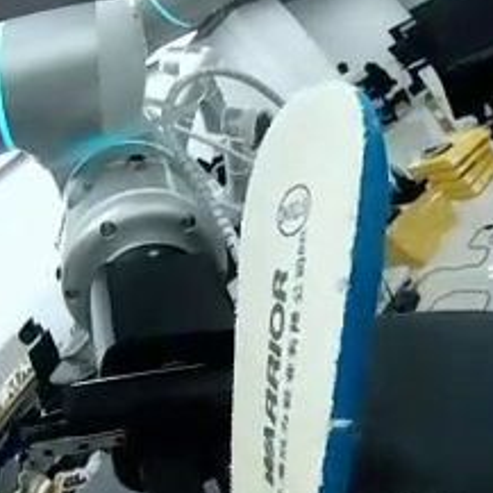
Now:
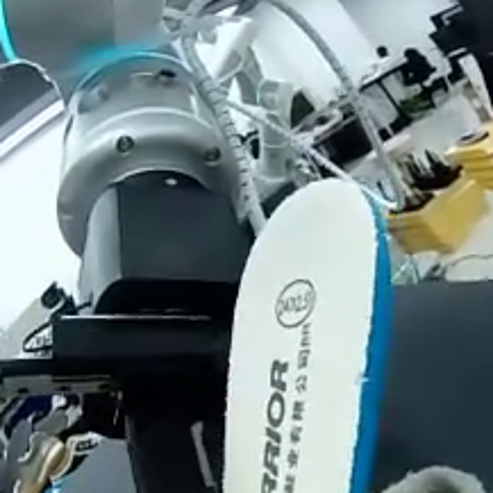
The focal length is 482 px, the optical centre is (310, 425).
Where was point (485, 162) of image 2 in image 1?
[450, 173]
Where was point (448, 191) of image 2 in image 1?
[415, 205]
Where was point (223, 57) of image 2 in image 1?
[187, 89]
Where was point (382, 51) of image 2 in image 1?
[343, 67]
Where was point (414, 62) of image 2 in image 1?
[375, 76]
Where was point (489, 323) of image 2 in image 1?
[459, 354]
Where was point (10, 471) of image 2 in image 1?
out of view
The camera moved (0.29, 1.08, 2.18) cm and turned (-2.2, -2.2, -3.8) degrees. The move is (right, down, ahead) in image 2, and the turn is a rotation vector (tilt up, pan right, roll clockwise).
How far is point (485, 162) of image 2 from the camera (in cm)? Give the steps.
In image 1: (450, 173)
Lens distortion: too large to triangulate
Estimated depth: about 220.1 cm
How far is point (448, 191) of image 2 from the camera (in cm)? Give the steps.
In image 1: (415, 205)
Lens distortion: too large to triangulate
Estimated depth: about 203.8 cm
